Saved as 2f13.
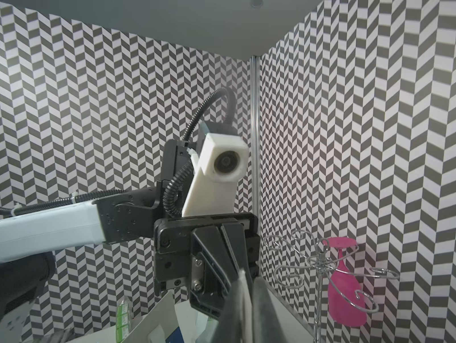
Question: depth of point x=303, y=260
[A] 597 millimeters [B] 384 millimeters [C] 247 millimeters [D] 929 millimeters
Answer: [A]

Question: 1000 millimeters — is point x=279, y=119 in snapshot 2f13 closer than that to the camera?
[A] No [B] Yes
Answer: [B]

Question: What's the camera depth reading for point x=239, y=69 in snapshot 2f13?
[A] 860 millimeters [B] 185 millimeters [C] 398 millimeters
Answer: [A]

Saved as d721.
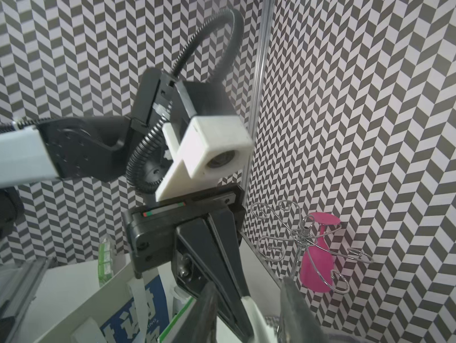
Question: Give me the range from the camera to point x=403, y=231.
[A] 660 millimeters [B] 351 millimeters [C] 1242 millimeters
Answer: [B]

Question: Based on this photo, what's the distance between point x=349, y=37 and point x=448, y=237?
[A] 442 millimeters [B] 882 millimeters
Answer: [A]

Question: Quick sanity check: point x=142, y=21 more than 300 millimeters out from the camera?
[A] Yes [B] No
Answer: [A]

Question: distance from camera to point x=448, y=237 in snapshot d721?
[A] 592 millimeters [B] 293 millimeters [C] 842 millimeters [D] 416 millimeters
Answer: [B]

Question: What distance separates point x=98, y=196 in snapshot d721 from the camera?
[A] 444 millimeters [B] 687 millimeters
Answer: [B]

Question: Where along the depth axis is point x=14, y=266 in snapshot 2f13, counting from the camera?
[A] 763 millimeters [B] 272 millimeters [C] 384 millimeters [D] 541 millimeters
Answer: [B]

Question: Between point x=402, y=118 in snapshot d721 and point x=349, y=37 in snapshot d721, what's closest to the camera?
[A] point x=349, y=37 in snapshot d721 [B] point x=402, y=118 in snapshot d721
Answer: [B]

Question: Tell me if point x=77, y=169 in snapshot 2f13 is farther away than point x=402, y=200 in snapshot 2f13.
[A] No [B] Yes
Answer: [B]

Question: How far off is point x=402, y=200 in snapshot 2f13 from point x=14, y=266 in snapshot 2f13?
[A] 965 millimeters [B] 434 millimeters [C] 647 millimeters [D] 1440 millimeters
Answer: [C]

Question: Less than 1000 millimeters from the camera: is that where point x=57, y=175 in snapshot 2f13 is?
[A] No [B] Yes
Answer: [B]

